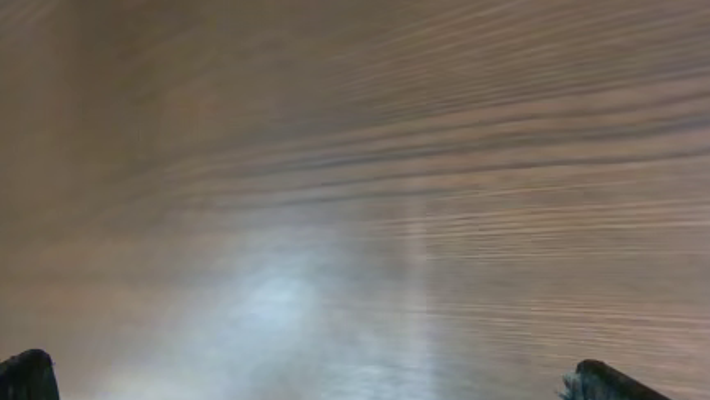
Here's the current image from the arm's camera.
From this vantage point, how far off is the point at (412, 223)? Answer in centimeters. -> The distance from the camera to the point at (412, 223) is 27.1 cm.
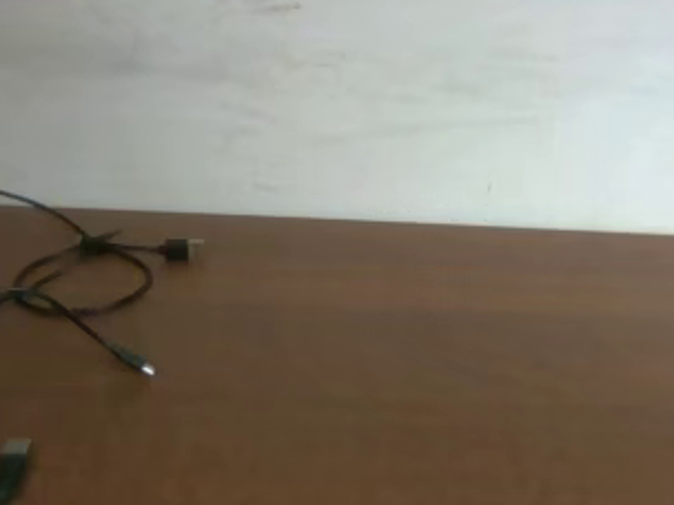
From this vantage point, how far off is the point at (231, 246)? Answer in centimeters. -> The distance from the camera to the point at (231, 246) is 57.6 cm.
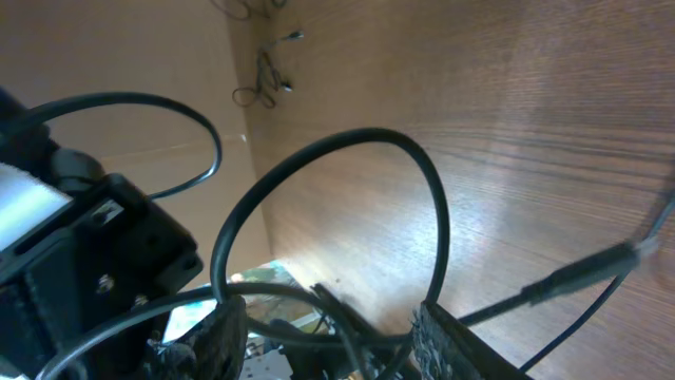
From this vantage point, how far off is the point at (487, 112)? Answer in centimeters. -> The distance from the camera to the point at (487, 112) is 29.1 cm.
